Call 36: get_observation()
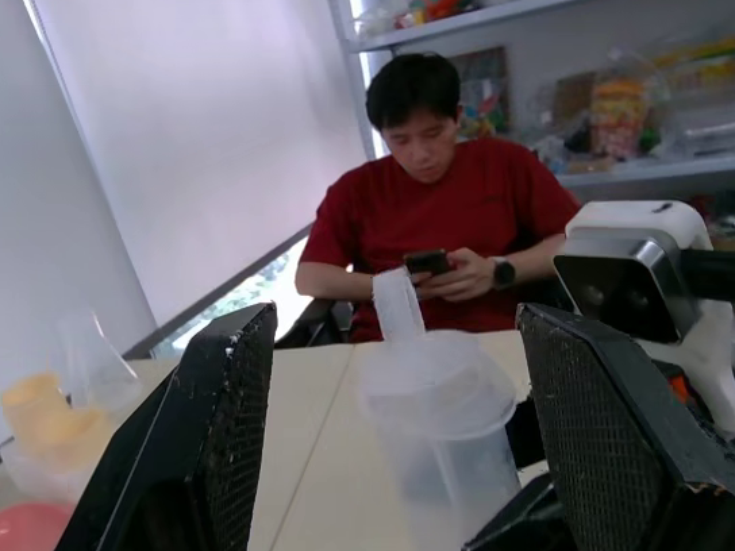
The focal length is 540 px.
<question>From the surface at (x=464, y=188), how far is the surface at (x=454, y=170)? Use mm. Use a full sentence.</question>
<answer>A straight line from the surface at (x=464, y=188) to the surface at (x=454, y=170) would be 45 mm long.</answer>
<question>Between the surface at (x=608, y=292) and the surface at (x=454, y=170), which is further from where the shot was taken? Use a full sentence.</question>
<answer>As for the surface at (x=454, y=170) and the surface at (x=608, y=292), the farther away is the surface at (x=454, y=170).</answer>
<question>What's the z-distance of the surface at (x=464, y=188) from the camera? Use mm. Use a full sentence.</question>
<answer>In this image, the depth of the surface at (x=464, y=188) is roughly 1142 mm.</answer>
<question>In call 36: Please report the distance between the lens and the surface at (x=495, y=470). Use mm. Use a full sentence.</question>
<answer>Measured from the camera, the surface at (x=495, y=470) is 168 mm away.</answer>
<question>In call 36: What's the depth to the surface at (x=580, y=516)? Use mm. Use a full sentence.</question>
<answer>The camera sees the surface at (x=580, y=516) at a depth of 81 mm.</answer>
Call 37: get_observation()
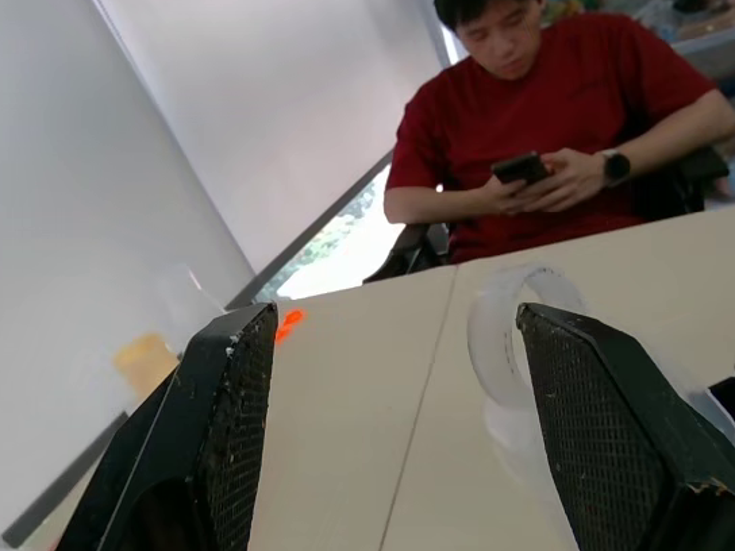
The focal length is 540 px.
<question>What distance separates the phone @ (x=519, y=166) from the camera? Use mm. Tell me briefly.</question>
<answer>The phone @ (x=519, y=166) lies at roughly 881 mm from the camera.</answer>
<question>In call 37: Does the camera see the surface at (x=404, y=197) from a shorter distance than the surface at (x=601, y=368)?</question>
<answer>No.</answer>
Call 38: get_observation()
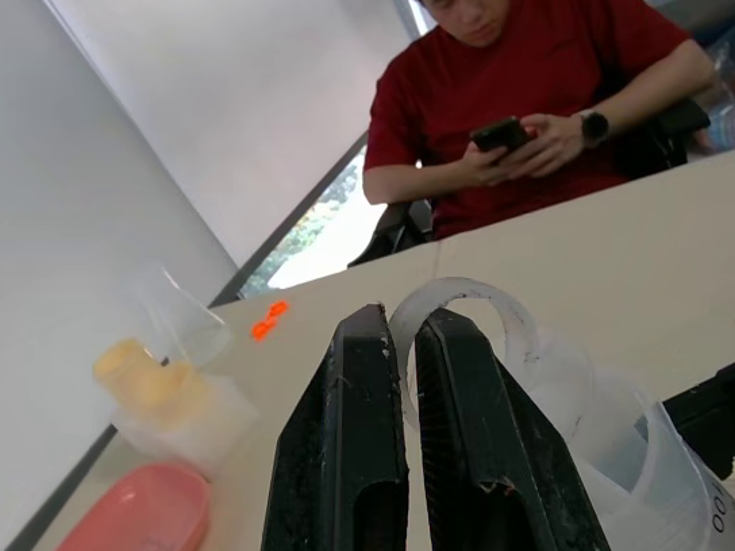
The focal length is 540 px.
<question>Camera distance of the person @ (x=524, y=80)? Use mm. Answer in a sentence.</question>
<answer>The camera's distance to the person @ (x=524, y=80) comes out to 998 mm.</answer>
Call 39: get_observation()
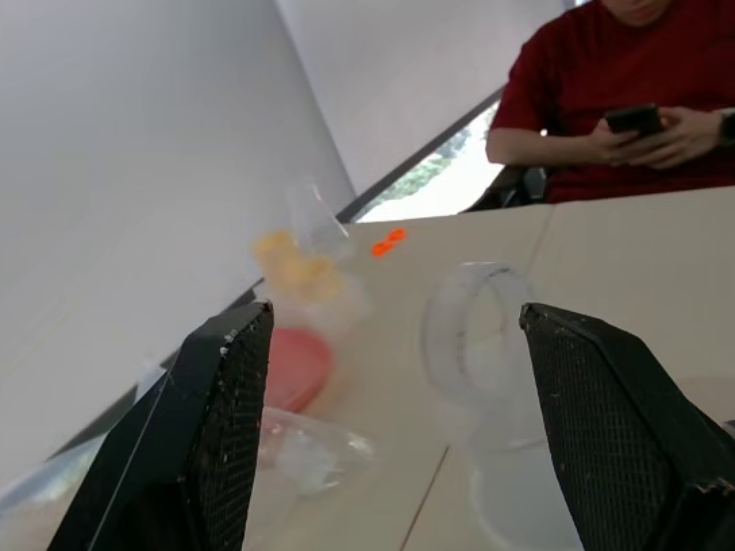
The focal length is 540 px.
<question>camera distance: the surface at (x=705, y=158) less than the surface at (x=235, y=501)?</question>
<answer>No.</answer>
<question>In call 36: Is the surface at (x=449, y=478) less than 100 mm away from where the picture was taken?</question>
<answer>No.</answer>
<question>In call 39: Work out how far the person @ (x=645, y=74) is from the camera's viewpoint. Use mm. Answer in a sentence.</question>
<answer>The camera's distance to the person @ (x=645, y=74) comes out to 1033 mm.</answer>
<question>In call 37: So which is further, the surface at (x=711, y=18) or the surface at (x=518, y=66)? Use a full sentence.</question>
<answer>From the camera's viewpoint, the farther of the surface at (x=711, y=18) and the surface at (x=518, y=66) is the surface at (x=711, y=18).</answer>
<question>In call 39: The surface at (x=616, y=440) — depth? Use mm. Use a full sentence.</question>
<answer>Along the camera's viewing axis, the surface at (x=616, y=440) is 72 mm out.</answer>
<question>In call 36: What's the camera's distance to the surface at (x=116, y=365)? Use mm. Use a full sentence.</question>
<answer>The surface at (x=116, y=365) has a depth from the camera of 654 mm.</answer>
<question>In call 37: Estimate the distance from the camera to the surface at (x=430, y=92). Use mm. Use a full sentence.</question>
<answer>The distance between the lens and the surface at (x=430, y=92) is 1132 mm.</answer>
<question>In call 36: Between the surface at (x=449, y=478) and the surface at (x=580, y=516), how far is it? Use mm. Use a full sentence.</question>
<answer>The distance from the surface at (x=580, y=516) to the surface at (x=449, y=478) is 90 mm.</answer>
